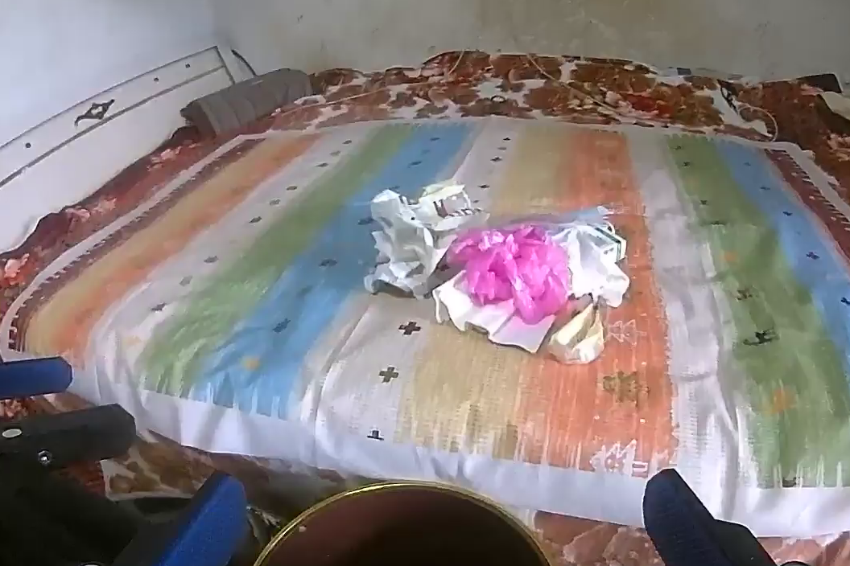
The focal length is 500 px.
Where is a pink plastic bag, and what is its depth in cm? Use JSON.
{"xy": [517, 264], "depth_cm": 43.8}
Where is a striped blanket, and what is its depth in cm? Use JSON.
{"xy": [777, 358], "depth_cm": 38.5}
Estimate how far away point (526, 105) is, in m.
1.09
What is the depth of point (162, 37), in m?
1.20
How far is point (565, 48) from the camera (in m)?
1.19
